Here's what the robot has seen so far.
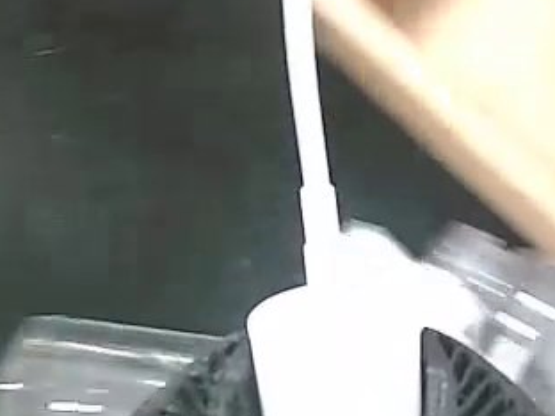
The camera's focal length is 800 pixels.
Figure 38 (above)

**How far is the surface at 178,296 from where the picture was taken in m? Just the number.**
0.253

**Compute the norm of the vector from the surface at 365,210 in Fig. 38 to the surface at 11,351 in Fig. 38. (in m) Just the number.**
0.115

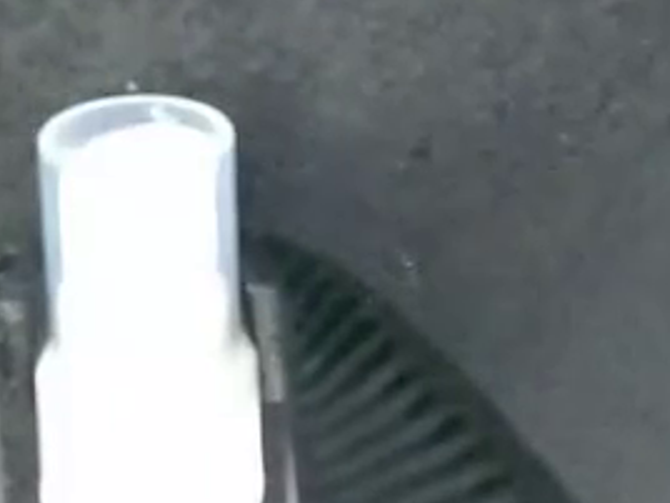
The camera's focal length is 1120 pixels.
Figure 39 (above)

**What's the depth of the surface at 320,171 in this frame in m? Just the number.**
0.127

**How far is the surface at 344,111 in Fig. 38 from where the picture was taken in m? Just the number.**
0.248

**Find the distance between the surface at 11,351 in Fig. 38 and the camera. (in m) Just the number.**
0.258

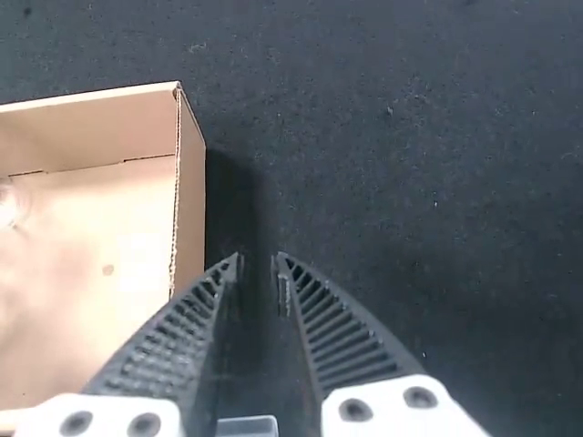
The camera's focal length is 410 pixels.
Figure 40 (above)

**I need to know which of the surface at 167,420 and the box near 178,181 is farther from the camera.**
box near 178,181

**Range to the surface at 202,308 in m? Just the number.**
0.106

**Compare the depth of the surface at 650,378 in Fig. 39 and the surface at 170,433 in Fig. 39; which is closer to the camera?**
surface at 170,433 in Fig. 39

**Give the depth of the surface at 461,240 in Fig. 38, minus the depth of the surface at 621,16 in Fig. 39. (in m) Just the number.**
0.110

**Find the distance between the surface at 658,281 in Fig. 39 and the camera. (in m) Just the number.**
0.145

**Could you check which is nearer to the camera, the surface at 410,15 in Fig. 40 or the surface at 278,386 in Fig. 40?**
surface at 278,386 in Fig. 40

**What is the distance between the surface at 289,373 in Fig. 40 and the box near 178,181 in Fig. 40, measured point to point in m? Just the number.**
0.097

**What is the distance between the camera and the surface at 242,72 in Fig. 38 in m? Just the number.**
0.254

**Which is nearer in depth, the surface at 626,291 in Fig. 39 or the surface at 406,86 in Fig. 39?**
surface at 406,86 in Fig. 39

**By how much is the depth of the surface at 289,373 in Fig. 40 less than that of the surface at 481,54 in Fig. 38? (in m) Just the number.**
0.056

